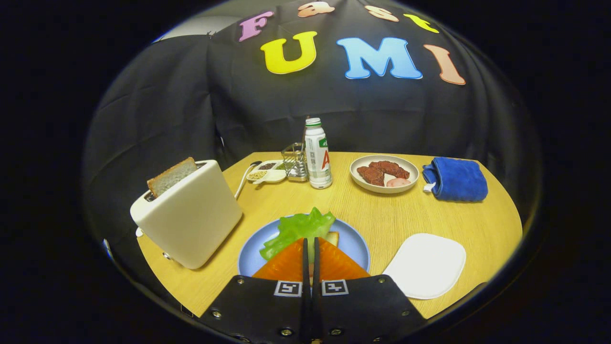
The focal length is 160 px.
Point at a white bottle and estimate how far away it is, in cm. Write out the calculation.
Location: (317, 155)
Edge pixels: (305, 154), (328, 151)
Span in pixels = sqrt((328 - 305)**2 + (154 - 151)**2) = 23 px
Real span ~ 6.0 cm
Depth = focal length * real span / span in pixels = 160 * 6.0 / 23 = 41.7 cm
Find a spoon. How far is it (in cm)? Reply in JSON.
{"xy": [244, 177], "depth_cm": 50.9}
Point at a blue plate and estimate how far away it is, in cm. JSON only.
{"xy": [355, 246], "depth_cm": 22.4}
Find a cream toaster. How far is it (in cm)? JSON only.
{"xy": [188, 217], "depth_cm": 19.7}
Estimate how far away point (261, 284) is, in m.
0.061
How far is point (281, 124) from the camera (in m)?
0.763
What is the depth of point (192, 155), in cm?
76.3
